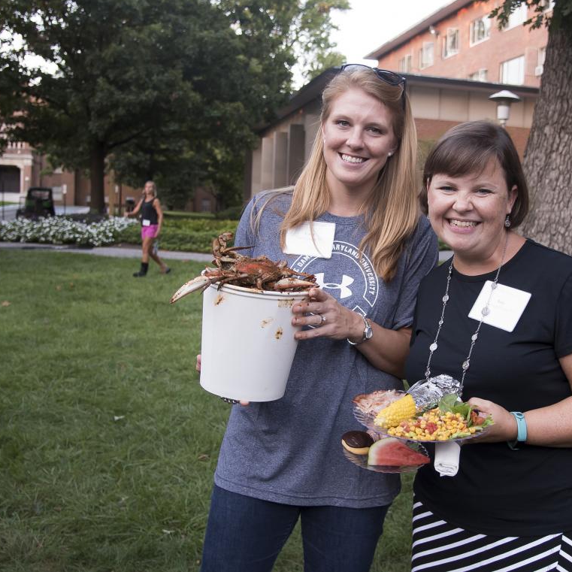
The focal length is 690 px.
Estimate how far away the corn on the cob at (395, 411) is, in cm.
148.1
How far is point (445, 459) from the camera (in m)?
1.438
